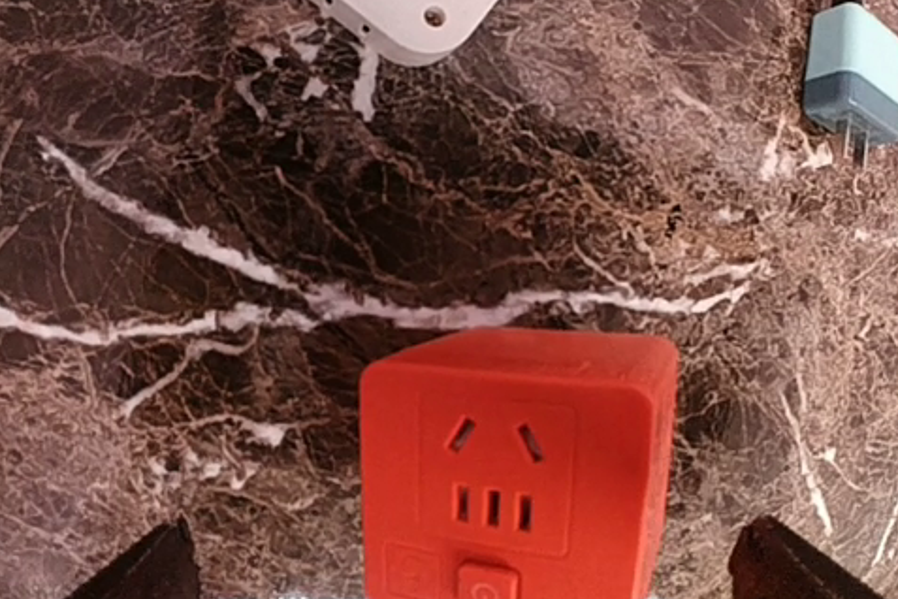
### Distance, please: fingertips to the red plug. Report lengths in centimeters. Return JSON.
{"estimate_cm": 2.7}

